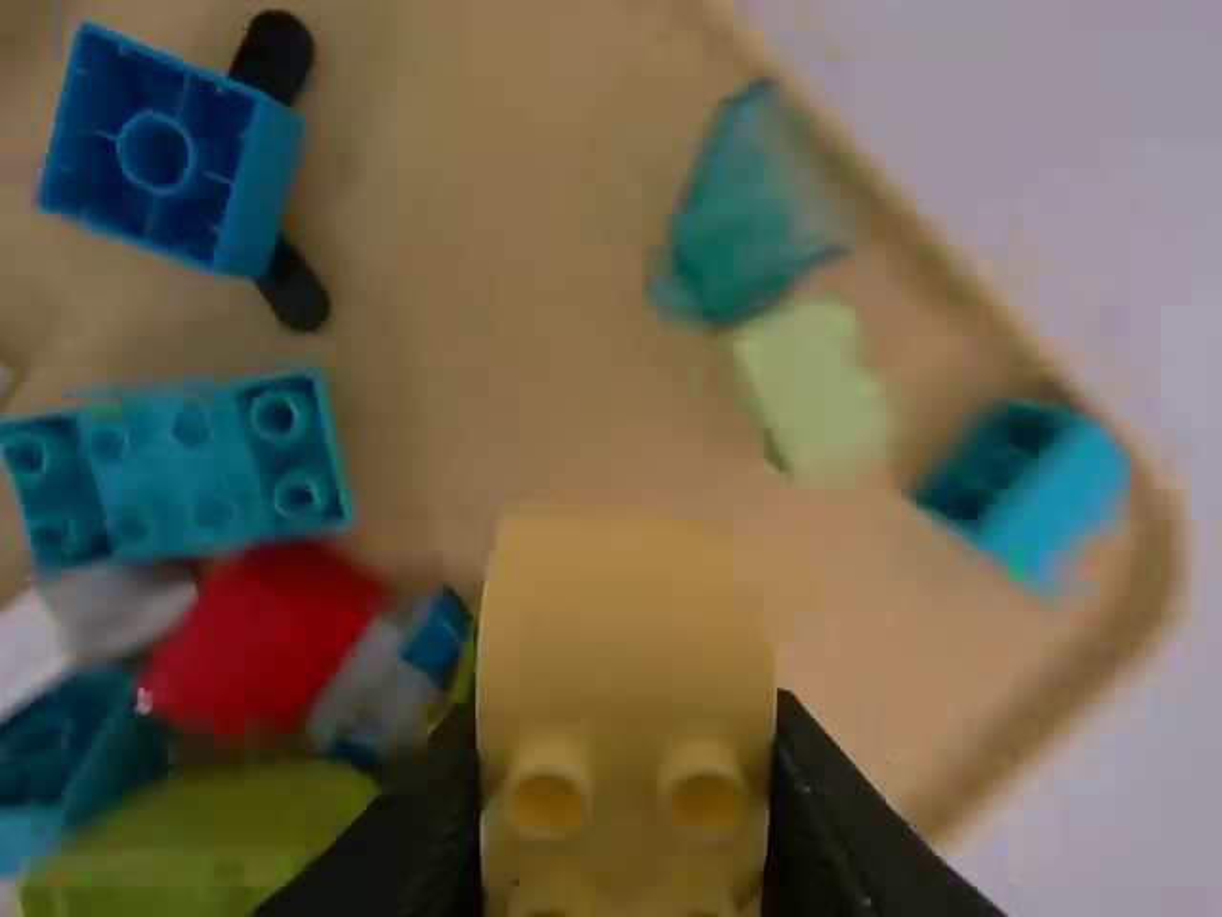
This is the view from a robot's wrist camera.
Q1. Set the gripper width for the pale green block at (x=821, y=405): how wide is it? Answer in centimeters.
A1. 2.2

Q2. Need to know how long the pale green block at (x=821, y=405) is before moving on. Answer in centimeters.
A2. 3.3

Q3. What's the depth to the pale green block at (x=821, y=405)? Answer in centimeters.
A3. 13.5

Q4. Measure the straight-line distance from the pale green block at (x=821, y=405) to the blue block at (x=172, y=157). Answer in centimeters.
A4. 12.4

